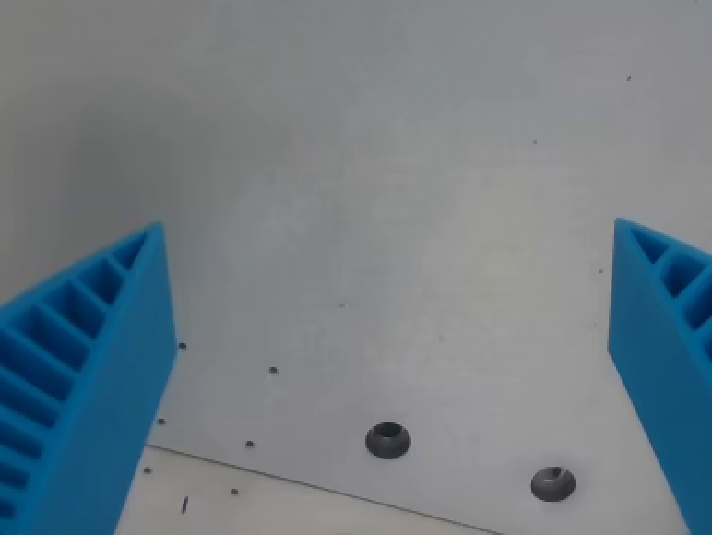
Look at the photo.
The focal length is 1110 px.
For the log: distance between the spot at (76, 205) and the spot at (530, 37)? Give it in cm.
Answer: 17.0cm
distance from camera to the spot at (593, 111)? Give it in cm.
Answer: 38.1cm
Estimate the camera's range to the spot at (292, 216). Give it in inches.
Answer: 15.8in
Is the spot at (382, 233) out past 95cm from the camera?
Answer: Nope
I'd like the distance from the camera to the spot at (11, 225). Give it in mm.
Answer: 406mm
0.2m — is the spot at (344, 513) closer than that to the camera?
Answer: Nope
